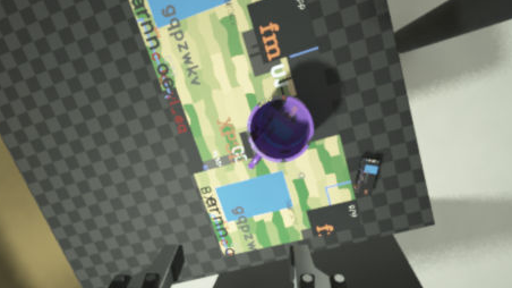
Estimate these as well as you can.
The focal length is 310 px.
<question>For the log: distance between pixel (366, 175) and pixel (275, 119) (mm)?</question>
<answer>152 mm</answer>
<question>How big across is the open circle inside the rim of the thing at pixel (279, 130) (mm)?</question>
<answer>72 mm</answer>
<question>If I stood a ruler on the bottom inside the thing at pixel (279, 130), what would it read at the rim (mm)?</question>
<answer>80 mm</answer>
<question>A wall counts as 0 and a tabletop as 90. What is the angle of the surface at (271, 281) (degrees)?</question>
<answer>0°</answer>
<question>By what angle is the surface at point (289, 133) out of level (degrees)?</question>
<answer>0°</answer>
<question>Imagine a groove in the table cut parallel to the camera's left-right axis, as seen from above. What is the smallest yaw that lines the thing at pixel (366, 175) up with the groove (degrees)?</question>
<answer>83°</answer>
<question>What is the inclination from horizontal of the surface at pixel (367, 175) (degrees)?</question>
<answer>0°</answer>
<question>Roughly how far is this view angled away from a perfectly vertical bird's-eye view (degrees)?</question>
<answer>14°</answer>
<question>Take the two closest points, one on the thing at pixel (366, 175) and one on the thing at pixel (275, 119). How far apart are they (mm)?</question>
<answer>83 mm</answer>
